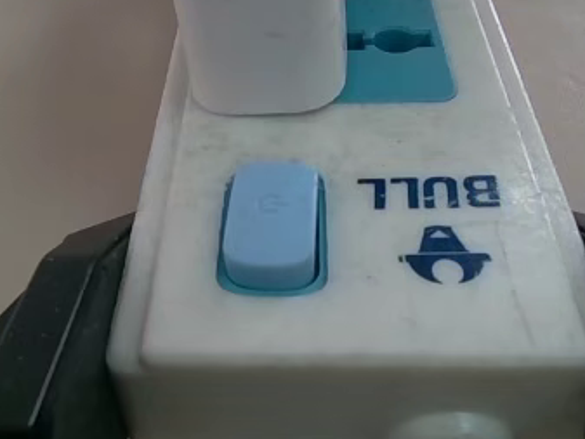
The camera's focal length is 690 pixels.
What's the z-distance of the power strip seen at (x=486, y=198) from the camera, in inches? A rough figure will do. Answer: around 4 inches
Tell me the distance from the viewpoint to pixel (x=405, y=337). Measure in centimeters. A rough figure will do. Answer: around 8 centimeters
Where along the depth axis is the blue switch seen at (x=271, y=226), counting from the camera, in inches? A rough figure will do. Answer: around 3 inches
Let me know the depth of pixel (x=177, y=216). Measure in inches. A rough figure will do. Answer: around 4 inches
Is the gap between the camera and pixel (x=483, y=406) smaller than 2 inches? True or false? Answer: false
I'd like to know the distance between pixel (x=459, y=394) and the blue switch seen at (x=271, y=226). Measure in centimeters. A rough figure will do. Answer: around 3 centimeters
